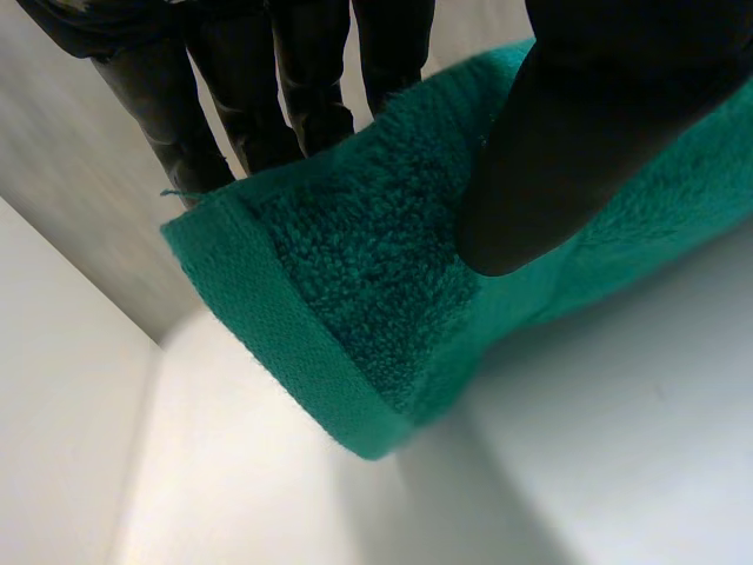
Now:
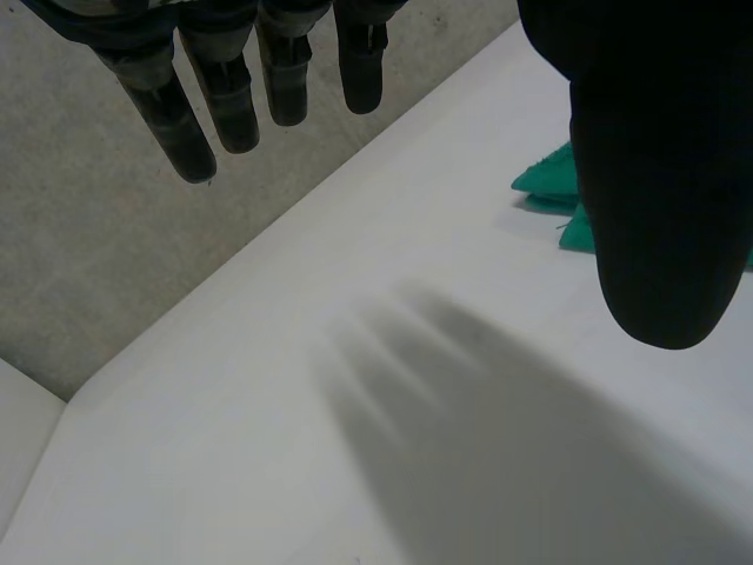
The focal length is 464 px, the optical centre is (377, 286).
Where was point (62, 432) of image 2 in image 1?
[164, 373]
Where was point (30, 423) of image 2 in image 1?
[134, 359]
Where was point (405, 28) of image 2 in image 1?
[526, 17]
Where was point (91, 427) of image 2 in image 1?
[201, 376]
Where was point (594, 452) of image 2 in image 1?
out of view
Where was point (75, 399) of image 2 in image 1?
[168, 341]
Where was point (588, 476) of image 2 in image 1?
out of view
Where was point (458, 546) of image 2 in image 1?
out of view
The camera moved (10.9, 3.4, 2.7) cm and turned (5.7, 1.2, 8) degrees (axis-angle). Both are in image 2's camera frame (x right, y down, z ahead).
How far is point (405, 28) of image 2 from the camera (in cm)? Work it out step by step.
Match in image 1: (526, 17)
Lens distortion: small
With the camera's turn undone = (526, 17) rotated by (-5.7, -1.2, -8) degrees = (475, 61)
Disparity in x = 475 - 405 = 70 px
Pixels from centre = 475 - 377 = 98 px
Depth = (focal length * move right - pixels from centre * move ahead) / disparity = (464 * 10.9 - 98 * 2.7) / 70 = (5057.6 - 264.6) / 70 = 4793 / 70 = 68.5 cm
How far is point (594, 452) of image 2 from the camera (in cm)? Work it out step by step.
Match in image 1: out of view, so can't triangulate
Depth ~ 15.5 cm
